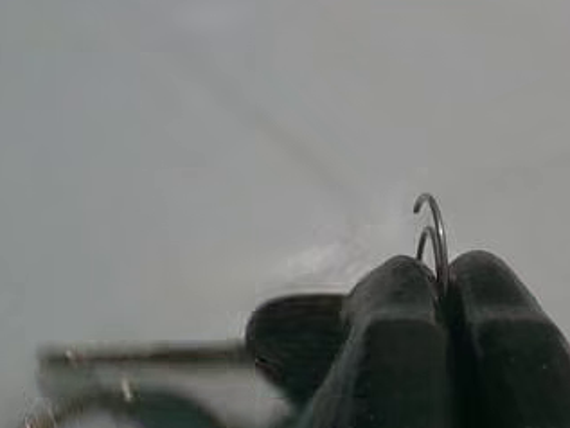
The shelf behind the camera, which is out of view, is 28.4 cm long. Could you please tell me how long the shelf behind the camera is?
The shelf behind the camera is 28.4 cm long.
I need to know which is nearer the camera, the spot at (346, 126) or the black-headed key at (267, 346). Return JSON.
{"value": "black-headed key at (267, 346)"}
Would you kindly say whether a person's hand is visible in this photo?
No, none is visible.
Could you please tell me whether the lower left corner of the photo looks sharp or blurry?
Blurry
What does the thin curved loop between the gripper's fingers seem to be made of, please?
Metal
